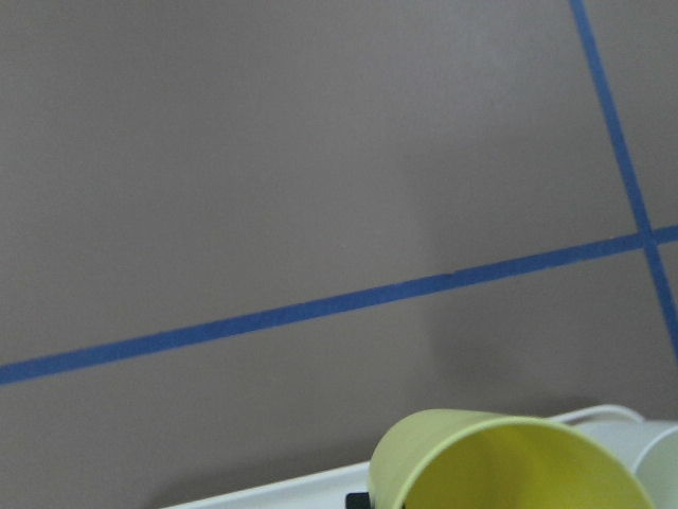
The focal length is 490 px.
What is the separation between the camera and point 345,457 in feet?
0.89

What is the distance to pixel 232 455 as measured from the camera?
0.870ft

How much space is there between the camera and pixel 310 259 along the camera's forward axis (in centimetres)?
28.8

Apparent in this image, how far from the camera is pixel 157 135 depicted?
0.29m

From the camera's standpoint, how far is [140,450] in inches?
10.27

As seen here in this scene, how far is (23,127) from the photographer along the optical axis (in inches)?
11.15

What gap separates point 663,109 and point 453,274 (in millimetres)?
191

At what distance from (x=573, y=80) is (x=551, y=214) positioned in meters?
0.10

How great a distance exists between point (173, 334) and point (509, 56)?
0.902 ft

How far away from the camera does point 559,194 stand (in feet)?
1.03

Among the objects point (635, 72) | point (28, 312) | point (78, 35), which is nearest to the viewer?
point (28, 312)

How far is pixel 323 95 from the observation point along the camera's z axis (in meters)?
0.31

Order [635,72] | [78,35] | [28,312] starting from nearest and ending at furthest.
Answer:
[28,312]
[78,35]
[635,72]

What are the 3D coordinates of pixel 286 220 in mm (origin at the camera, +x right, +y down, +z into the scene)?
(-31, -22, 291)

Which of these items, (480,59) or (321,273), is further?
(480,59)

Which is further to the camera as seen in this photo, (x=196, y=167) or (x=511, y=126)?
(x=511, y=126)

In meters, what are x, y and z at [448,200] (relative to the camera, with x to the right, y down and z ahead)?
(0.067, -0.035, 0.304)

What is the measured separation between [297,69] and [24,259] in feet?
0.63

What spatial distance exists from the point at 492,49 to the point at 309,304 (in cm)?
20.7

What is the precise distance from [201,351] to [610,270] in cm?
25.2

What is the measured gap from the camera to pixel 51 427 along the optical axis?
0.26 m

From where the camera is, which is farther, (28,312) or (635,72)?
(635,72)

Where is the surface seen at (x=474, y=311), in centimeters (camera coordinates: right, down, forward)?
(8.0, 3.2, 29.4)
